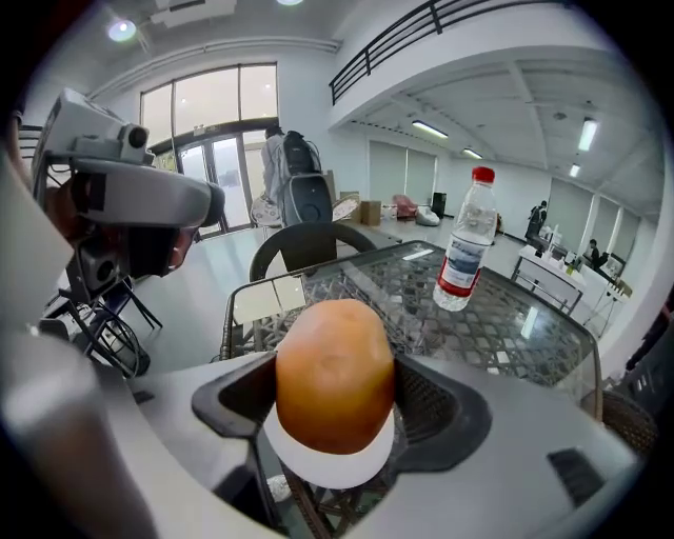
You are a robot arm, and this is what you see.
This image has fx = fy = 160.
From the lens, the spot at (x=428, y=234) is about 3.68m away.
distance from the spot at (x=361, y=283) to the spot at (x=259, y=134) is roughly 4.28m
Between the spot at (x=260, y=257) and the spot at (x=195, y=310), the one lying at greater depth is the spot at (x=195, y=310).
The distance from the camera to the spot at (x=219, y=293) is 1.59m.
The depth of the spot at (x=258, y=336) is 0.23m.
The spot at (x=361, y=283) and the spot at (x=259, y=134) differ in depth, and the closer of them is the spot at (x=361, y=283).
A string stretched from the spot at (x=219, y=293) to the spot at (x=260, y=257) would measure 1.49m.
